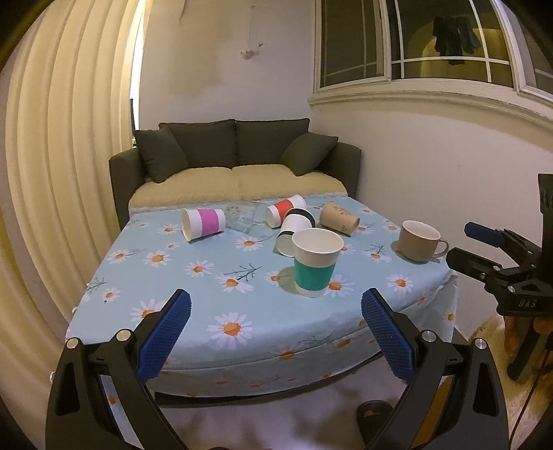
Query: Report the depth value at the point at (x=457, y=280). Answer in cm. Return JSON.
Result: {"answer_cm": 38.4}
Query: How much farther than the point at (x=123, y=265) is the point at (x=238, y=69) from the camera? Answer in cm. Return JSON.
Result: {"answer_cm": 89.1}
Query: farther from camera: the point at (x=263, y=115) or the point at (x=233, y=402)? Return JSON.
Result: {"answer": "point at (x=263, y=115)"}
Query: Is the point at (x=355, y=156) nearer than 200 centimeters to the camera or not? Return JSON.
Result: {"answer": true}
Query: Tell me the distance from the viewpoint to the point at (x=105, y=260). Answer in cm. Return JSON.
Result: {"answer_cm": 35.8}
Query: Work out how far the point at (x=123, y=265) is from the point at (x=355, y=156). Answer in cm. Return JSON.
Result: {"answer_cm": 113.9}
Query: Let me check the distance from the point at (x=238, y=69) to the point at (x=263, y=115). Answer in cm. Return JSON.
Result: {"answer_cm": 43.8}
